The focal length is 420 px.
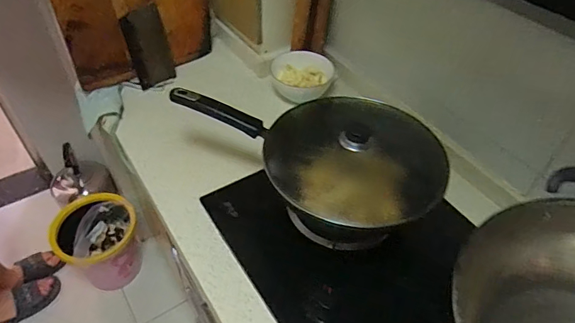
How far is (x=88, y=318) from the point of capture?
1.617m

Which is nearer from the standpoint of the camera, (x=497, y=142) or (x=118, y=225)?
(x=497, y=142)

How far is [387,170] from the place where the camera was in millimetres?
710

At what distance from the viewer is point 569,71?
81.9 centimetres

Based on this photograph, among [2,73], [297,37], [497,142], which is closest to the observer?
[497,142]

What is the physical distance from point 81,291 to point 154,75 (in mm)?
1008

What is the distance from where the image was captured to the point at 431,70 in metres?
1.023

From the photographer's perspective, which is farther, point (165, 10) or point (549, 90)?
point (165, 10)

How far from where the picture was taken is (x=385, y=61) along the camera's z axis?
1.067 meters

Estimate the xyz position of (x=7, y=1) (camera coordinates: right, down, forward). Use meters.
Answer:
(-1.034, -0.591, 1.544)

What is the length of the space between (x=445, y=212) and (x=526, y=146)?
0.970ft

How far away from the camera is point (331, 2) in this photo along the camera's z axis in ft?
3.444

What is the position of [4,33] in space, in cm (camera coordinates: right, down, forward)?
(-108.7, -49.2, 160.8)

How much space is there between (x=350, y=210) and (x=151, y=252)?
1.127 m

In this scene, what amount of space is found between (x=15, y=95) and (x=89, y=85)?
1.017 metres

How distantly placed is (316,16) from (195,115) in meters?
0.401

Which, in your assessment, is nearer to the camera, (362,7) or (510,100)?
(510,100)

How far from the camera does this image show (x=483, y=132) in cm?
97.9

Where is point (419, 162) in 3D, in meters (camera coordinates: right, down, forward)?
(0.218, 0.002, 0.688)

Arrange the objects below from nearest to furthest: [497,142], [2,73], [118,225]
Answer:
[497,142] → [118,225] → [2,73]

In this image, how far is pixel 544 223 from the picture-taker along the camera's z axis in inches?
21.05

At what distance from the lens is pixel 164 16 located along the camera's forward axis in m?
1.056

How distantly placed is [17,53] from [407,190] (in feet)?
5.583
